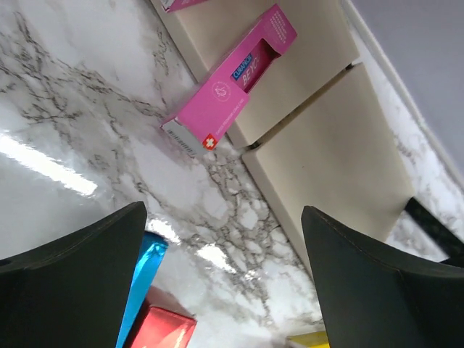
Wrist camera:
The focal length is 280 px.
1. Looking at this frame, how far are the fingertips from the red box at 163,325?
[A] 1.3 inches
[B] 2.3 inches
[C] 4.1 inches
C
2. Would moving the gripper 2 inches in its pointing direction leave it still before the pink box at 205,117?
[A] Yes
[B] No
A
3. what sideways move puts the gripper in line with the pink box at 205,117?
0.6 inches to the left.
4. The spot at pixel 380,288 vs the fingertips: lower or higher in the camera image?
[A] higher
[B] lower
B
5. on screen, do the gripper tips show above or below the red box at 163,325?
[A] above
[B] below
A
